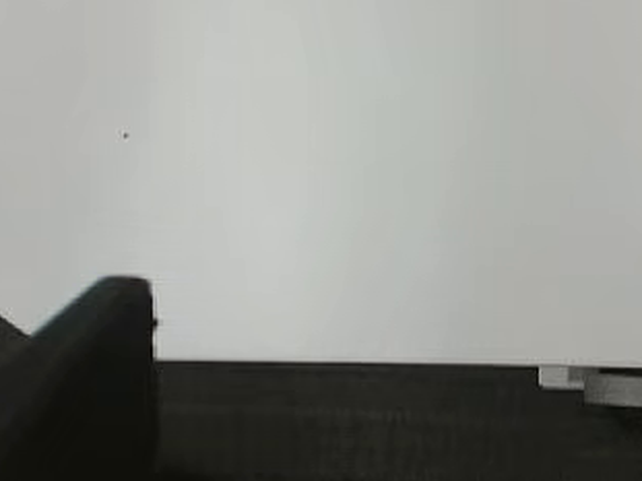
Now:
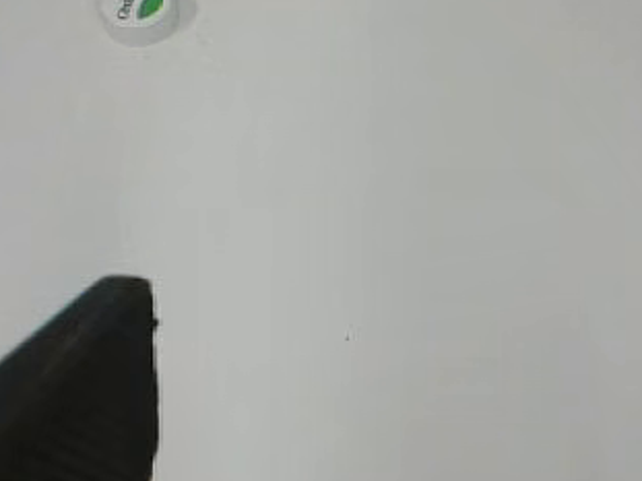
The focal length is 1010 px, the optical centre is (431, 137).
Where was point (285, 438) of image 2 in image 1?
[322, 201]
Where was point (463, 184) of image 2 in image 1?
out of view
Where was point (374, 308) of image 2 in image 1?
[428, 56]
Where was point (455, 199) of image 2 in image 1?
out of view
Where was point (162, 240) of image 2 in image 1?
out of view
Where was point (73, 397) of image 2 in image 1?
on the gripper
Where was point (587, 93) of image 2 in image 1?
out of view
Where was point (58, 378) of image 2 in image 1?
on the gripper
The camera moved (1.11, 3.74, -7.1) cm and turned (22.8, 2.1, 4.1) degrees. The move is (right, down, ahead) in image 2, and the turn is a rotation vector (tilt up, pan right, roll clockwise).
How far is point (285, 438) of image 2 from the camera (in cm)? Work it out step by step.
Same point in image 1: (322, 201)
Lens distortion: small
Corrected for the turn = (322, 201) rotated by (-22.8, -2.1, -4.1) degrees = (290, 651)
Disparity in y = 651 - 438 = 213 px
Pixels from centre = 651 - 137 = 514 px
Depth = (focal length * move down - pixels from centre * move ahead) / disparity = (1010 * 3.74 - 514 * (-7.1)) / 213 = (3777.4 - (-3649.4)) / 213 = 7426.8 / 213 = 34.9 cm
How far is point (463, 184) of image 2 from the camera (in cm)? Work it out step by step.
Same point in image 1: out of view, so can't triangulate
Depth by eye ≈ 40.9 cm
